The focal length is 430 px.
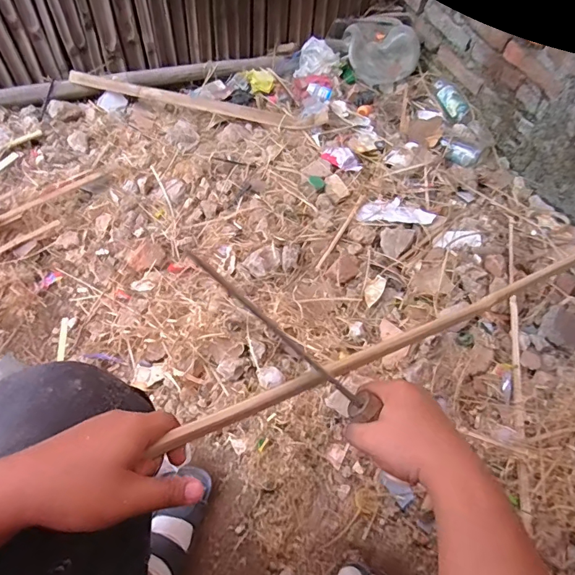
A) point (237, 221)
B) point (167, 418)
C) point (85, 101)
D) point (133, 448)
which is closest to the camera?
point (133, 448)

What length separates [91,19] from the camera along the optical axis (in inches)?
44.08

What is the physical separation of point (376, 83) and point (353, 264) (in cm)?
72.4

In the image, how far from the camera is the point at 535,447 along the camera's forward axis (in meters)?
0.728

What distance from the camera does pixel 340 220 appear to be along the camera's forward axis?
104.2 cm

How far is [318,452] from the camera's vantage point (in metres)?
0.770

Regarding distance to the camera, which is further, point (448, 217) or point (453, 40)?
point (453, 40)

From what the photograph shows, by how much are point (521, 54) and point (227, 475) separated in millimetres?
1209

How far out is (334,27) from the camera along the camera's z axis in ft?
4.702

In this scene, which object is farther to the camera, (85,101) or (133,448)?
(85,101)

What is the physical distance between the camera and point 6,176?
3.429 feet

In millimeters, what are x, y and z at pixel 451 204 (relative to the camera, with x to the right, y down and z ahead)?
(417, -211, 1099)

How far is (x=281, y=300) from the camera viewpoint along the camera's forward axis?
0.876m

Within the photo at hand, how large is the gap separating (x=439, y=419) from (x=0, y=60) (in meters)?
1.331

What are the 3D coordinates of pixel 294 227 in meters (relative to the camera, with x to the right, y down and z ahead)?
(0.017, -0.141, 1.017)

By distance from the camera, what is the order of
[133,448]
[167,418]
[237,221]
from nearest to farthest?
[133,448] → [167,418] → [237,221]

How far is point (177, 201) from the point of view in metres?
1.058

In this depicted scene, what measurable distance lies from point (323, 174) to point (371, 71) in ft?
1.651

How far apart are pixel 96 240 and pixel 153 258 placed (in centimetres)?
16.4

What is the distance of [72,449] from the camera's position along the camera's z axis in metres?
0.302

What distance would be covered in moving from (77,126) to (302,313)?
824mm

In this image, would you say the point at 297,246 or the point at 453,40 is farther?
the point at 453,40

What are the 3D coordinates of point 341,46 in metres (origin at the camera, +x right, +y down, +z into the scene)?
(0.176, -0.783, 1.400)
